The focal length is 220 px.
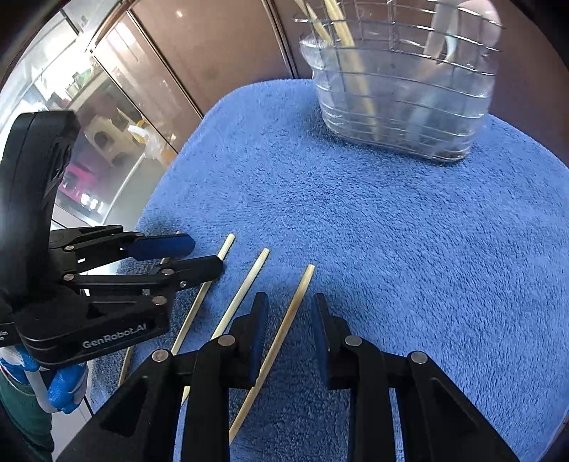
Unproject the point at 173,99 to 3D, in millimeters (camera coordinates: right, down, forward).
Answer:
(-271, -332, 377)

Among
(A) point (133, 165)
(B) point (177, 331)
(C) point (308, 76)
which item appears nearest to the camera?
(B) point (177, 331)

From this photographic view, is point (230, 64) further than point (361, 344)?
Yes

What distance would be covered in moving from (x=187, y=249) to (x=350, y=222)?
134 mm

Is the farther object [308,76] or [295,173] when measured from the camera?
[308,76]

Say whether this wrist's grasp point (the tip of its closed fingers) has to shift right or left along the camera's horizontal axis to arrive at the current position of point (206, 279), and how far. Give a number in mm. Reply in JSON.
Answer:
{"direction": "left", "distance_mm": 61}

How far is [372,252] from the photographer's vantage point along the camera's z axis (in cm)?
13.9

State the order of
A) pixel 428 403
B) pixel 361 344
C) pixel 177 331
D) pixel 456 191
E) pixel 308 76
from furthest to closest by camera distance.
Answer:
pixel 308 76
pixel 177 331
pixel 456 191
pixel 361 344
pixel 428 403

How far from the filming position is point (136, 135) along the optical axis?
1.901 feet

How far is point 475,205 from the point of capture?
12.4 centimetres

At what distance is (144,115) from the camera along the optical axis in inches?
18.46

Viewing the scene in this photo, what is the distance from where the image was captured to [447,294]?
0.371ft

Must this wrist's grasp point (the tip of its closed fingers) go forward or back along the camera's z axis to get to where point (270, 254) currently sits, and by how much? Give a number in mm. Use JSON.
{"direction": "forward", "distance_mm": 29}

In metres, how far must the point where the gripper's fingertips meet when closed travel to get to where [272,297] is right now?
0.022

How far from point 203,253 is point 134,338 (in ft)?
0.350

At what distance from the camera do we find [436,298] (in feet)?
0.376

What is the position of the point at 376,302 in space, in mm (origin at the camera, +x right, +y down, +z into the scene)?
(54, 38, 126)

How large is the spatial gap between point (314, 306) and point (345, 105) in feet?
0.470

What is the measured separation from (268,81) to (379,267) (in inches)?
11.69

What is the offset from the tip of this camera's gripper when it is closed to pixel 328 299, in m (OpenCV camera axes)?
(0.024, 0.000, 0.006)

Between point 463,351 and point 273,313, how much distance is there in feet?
0.441

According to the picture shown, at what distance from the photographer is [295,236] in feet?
0.517

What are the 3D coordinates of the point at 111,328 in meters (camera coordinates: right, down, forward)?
(-0.074, 0.036, 0.063)

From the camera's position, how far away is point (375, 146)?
0.544ft

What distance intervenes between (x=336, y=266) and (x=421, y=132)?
12.0 centimetres

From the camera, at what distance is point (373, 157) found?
0.164 m
